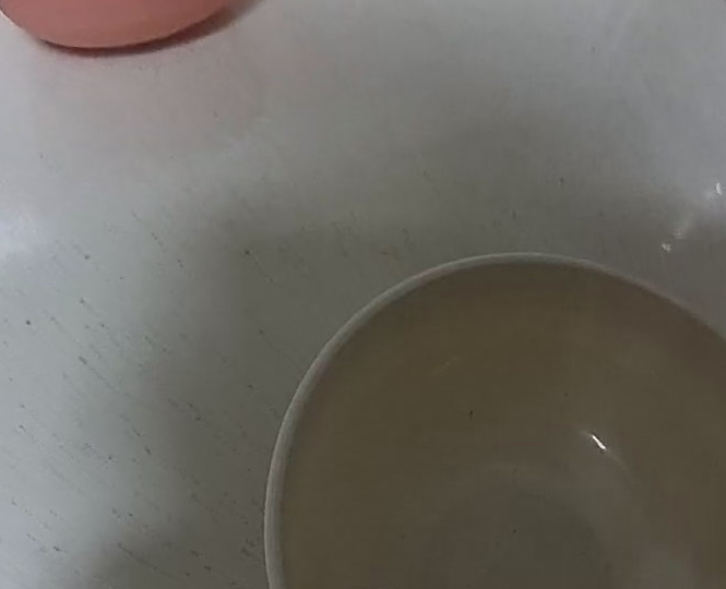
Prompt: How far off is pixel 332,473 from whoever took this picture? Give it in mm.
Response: about 132 mm

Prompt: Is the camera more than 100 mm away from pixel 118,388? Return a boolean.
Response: true

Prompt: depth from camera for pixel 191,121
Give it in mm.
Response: about 245 mm

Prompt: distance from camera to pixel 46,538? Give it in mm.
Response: about 150 mm

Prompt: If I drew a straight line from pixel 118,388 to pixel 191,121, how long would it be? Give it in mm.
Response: about 115 mm

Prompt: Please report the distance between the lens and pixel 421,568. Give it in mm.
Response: about 152 mm

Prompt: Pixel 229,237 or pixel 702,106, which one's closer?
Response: pixel 229,237

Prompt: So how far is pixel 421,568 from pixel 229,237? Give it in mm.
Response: about 120 mm

